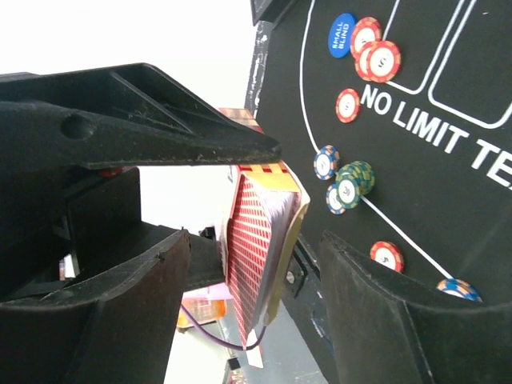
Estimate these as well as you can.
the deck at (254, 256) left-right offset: 0.1 centimetres to the right.
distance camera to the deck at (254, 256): 11.8 centimetres.
